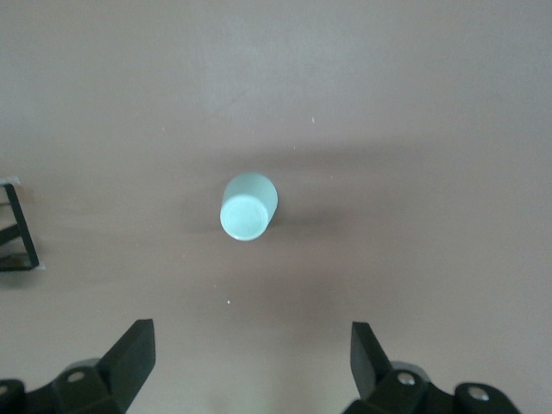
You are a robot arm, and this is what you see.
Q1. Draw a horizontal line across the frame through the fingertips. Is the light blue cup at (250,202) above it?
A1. Yes

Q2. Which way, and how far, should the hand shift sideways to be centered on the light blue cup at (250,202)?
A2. 1.9 cm to the left

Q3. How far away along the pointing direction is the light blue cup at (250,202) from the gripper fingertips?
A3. Roughly 22.5 cm

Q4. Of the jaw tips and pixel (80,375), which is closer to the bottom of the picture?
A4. Pixel (80,375)

